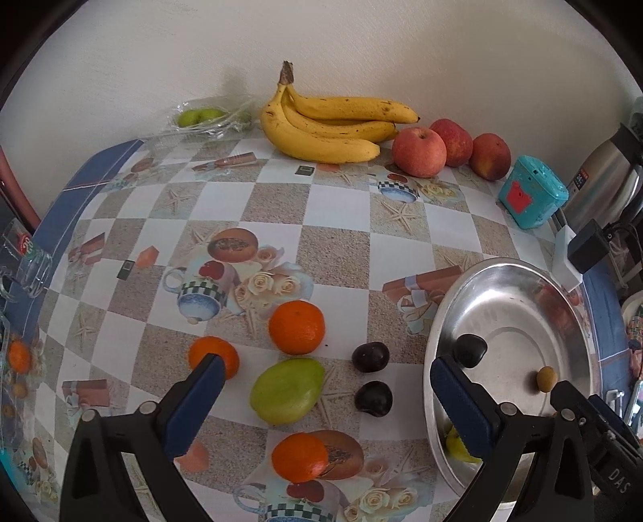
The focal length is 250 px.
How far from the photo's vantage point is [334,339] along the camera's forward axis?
0.190m

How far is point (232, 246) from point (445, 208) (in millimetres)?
246

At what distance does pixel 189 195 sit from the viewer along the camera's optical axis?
0.848ft

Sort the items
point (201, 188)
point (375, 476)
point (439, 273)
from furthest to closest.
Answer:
point (201, 188) > point (439, 273) > point (375, 476)

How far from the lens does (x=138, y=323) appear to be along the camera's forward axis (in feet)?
0.603

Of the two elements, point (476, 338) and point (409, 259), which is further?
point (409, 259)

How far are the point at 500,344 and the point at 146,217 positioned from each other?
0.421 meters

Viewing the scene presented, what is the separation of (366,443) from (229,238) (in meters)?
0.220

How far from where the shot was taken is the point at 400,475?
0.451ft

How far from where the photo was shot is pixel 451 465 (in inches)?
4.89

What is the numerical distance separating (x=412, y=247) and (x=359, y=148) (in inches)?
5.66

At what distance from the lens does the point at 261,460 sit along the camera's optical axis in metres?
0.141

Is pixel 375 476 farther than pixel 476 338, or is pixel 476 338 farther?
pixel 476 338

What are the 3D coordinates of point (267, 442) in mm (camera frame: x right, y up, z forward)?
(-43, -116, 149)

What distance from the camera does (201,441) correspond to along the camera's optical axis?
0.468 ft

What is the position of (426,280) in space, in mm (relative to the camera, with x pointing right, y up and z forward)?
(94, 3, 217)

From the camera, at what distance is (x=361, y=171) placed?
29.0 centimetres
